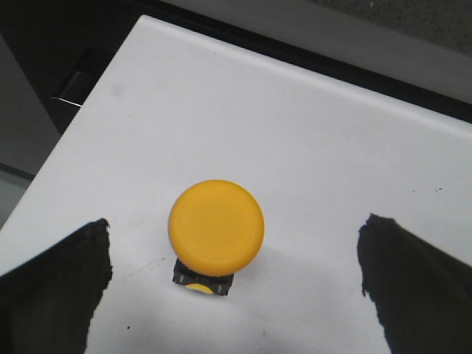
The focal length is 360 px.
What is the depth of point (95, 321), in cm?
18.8
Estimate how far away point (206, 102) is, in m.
0.26
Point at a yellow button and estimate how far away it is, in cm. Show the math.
Position in the image: (217, 219)
Opposite edges: (216, 180), (216, 276)
Size in the image = 276 - 180 = 96 px
Physical size ≈ 3.8 cm
Depth = focal length · physical size / size in the image = 360 · 3.8 / 96 = 14.2 cm
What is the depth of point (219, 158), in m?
0.24
